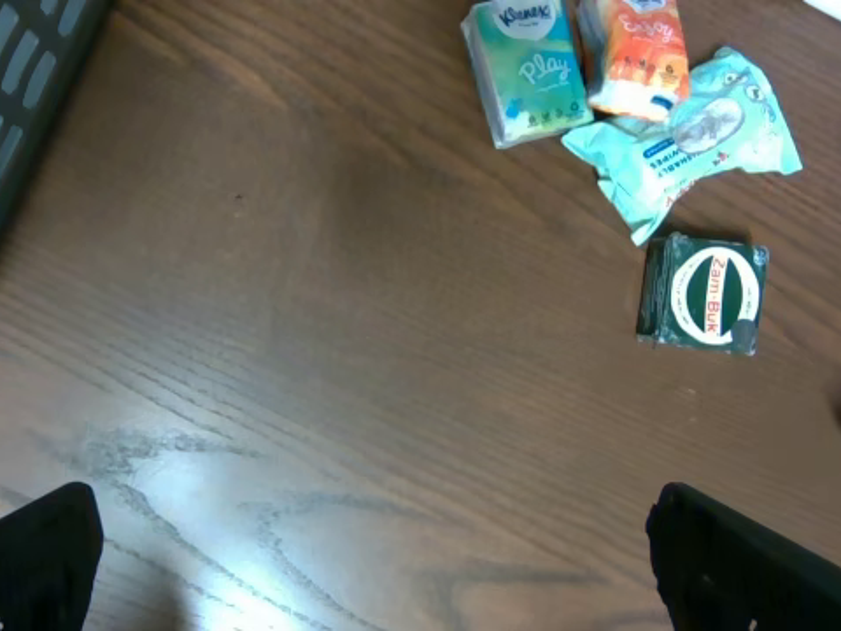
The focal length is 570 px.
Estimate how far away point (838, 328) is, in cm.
35.9
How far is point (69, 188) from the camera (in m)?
0.30
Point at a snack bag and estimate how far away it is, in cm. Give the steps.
Position in the image: (636, 60)
Endpoints: (588, 63), (686, 57)
Size in the image = sqrt((686 - 588)^2 + (63 - 57)^2) = 98 px
Actual size ≈ 4.8 cm
Depth = focal length * actual size / size in the image = 570 * 4.8 / 98 = 27.9 cm
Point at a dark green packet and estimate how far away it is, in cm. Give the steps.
Position in the image: (703, 277)
Endpoints: (644, 285), (760, 301)
Size in the image = sqrt((760 - 644)^2 + (301 - 285)^2) = 117 px
Actual size ≈ 6.5 cm
Depth = focal length * actual size / size in the image = 570 * 6.5 / 117 = 31.7 cm
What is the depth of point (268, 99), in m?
0.31
